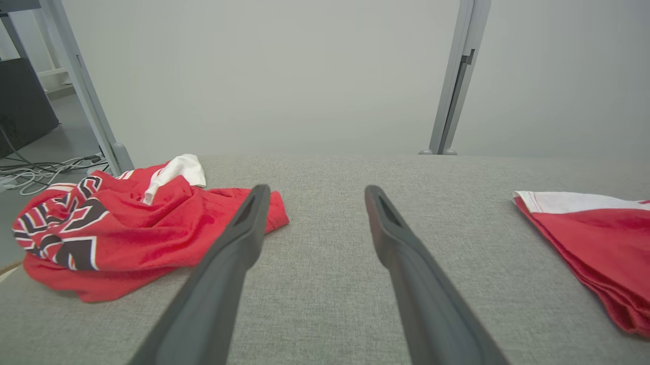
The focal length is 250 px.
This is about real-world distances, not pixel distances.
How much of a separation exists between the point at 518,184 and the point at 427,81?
38.1cm

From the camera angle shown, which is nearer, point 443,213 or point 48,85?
point 443,213

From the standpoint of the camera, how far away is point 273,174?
360 millimetres

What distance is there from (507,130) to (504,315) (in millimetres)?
649

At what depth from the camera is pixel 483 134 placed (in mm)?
670

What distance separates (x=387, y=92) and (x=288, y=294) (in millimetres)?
564

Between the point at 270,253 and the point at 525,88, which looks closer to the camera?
the point at 270,253

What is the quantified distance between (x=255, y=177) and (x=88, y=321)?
0.725 feet

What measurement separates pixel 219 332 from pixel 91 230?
0.20 m

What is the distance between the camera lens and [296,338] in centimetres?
16.7

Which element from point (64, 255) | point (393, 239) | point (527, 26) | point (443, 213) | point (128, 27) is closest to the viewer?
point (393, 239)

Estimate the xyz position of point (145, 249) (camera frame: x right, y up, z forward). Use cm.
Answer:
(-14.5, -5.8, 19.9)

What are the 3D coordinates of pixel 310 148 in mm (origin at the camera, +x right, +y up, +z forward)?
(-42, 84, 728)

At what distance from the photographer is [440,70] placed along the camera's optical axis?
0.59 meters

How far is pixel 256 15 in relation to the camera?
561 mm

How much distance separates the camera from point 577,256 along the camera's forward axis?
19.7 cm

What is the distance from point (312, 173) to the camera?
1.168ft

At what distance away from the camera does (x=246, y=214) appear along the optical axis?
8.8 cm

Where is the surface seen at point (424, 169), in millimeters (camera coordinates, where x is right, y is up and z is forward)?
(147, 13, 363)

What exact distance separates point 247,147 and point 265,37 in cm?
30.7

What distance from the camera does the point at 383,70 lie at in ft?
1.97

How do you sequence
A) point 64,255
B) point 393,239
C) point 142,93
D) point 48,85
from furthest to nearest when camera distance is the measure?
point 48,85
point 142,93
point 64,255
point 393,239

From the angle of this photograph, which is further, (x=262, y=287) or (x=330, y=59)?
(x=330, y=59)
